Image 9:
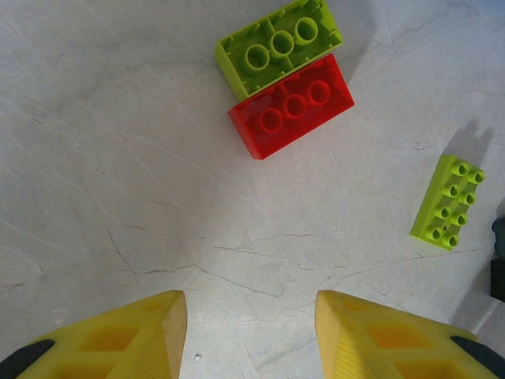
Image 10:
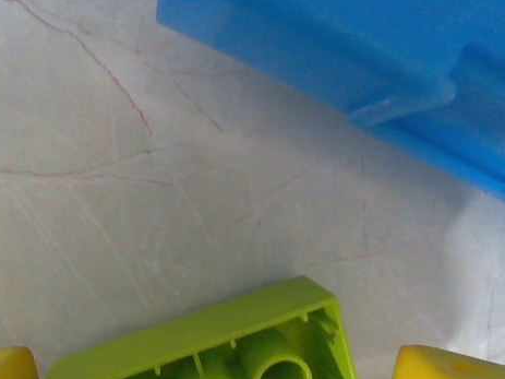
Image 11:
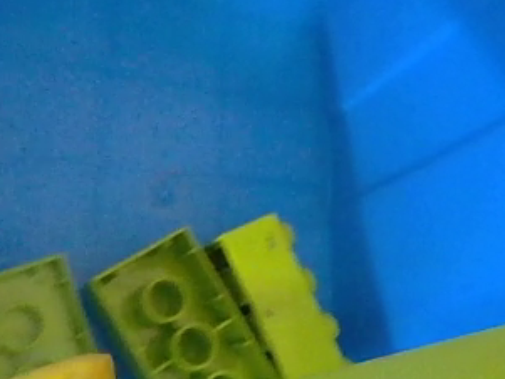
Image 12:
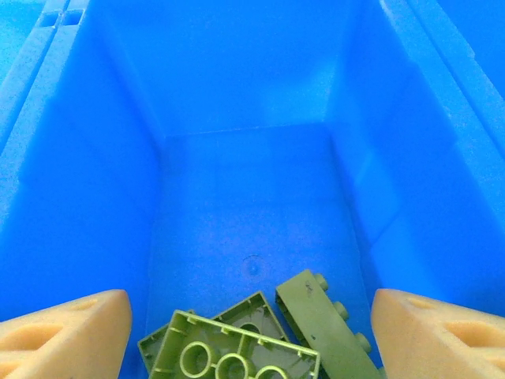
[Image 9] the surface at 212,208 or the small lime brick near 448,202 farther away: the small lime brick near 448,202
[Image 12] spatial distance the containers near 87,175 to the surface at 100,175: 1.1 cm
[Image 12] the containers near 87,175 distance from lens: 13.1 cm
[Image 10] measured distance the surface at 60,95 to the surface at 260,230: 5.8 cm
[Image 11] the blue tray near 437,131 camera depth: 19.4 cm
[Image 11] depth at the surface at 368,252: 22.2 cm
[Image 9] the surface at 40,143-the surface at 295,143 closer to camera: the surface at 40,143
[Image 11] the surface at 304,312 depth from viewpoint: 20.1 cm
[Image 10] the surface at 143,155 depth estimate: 10.1 cm
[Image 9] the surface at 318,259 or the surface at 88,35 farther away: the surface at 318,259
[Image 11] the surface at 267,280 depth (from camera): 20.0 cm
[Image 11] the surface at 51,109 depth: 22.3 cm
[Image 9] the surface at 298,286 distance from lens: 20.7 cm
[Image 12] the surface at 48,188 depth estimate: 10.5 cm
